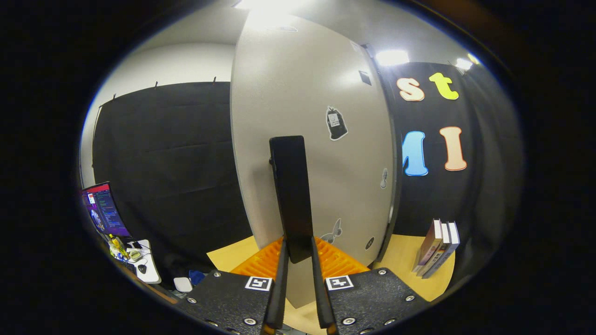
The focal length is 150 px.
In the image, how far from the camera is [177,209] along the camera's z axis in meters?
0.740

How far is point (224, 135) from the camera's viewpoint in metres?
0.984

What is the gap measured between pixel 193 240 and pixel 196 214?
255 mm

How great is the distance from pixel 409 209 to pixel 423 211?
104 millimetres

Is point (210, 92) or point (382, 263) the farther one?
point (210, 92)

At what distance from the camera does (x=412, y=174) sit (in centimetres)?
78.0

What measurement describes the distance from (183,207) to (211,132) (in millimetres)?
632

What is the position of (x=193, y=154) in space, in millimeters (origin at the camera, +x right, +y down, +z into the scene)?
(-732, -150, 832)

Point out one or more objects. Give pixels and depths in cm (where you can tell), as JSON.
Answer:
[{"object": "light wooden tabletop", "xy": [405, 260], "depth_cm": 44.6}, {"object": "ribbed orange tray", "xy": [261, 263], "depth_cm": 9.3}, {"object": "cluttered desk", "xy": [146, 270]}, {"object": "lit monitor", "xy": [104, 211]}, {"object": "tall black handle", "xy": [292, 195], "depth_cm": 11.9}, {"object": "pale grey cabinet door", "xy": [307, 139]}]

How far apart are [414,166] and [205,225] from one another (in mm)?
1489

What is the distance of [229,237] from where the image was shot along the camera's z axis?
1010 mm

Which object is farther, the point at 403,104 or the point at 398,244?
the point at 403,104

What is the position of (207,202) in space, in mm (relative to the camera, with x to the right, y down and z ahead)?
(-666, 230, 908)

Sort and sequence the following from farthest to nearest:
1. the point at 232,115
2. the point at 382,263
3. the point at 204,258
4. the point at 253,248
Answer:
the point at 204,258
the point at 253,248
the point at 382,263
the point at 232,115

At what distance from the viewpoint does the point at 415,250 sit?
48.7cm

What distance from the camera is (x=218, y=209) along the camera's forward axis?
0.962 m

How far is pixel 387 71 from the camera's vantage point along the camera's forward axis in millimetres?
787

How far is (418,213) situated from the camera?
2.424 ft
